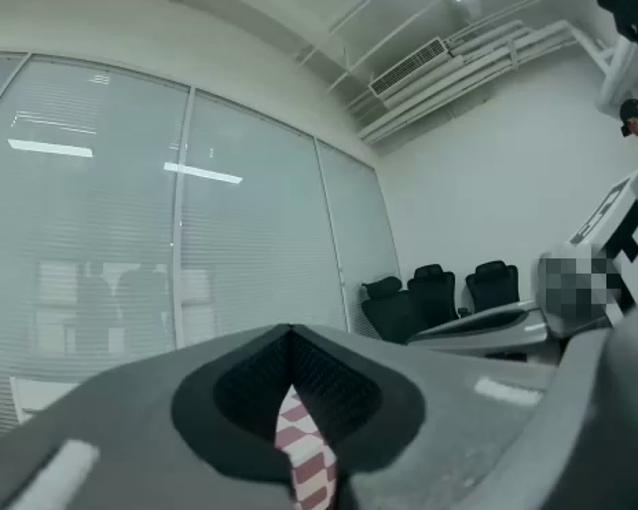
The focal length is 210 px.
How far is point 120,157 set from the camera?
0.582 m

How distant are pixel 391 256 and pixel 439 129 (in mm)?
1615

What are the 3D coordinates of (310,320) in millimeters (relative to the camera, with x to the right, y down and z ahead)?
(-48, 393, 1234)

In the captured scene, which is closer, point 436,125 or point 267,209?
point 267,209

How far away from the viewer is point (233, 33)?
1132 mm

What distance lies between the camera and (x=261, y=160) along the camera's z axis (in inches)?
46.02

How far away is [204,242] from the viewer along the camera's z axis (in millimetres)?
858

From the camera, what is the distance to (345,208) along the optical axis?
172.0 cm

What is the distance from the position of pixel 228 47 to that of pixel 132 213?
1.626 m

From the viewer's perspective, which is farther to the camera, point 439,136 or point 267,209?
point 439,136

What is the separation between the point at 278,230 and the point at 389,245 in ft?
4.712

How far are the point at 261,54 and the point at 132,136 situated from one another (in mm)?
1590

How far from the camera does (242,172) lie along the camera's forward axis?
3.469 ft

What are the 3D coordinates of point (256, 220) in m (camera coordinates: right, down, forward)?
(-0.339, -0.183, 1.079)

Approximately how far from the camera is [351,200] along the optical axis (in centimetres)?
181.8

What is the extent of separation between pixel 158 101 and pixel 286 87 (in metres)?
1.227

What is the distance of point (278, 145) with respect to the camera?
1.296 m

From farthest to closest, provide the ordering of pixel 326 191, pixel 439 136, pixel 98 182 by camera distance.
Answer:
1. pixel 439 136
2. pixel 326 191
3. pixel 98 182

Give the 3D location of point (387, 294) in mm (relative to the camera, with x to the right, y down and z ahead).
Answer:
(508, 302, 1562)

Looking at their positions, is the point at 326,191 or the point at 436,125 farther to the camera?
the point at 436,125

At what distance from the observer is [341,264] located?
5.020ft

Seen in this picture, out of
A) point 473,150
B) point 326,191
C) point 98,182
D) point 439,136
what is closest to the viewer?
point 98,182

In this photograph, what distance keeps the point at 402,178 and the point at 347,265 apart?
1.479m
